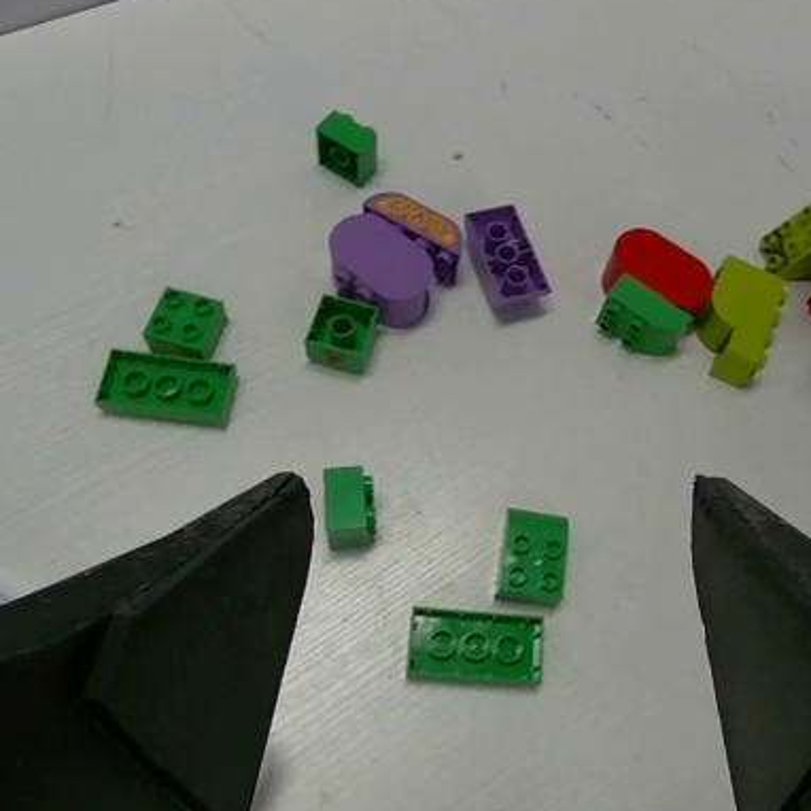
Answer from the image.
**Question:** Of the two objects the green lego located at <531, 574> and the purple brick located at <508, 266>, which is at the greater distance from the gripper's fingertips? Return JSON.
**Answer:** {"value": "purple brick"}

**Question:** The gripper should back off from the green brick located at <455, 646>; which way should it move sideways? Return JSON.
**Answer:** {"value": "right"}

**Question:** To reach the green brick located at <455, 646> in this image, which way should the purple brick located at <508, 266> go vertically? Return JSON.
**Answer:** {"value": "down"}

